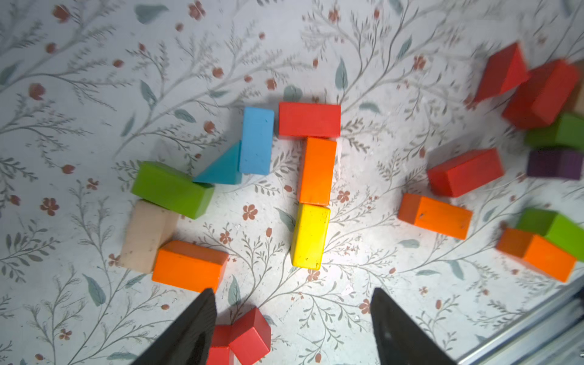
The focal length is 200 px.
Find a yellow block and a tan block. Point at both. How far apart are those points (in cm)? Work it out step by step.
Yellow block: pixel (307, 250), depth ~ 19.6 cm
Tan block: pixel (153, 222), depth ~ 18.3 cm
Difference across the image ~ 14.2 cm
Depth difference = 19.6 - 18.3 = 1.3 cm
Total distance = sqrt(difference across the image**2 + depth difference**2) = sqrt(14.2**2 + 1.3**2) = 14.3 cm
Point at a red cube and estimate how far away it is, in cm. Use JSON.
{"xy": [250, 342], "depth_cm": 19.7}
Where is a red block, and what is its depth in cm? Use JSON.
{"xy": [473, 169], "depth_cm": 20.7}
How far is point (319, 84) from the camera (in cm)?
21.9
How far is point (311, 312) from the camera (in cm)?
22.8
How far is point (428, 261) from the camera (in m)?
0.236
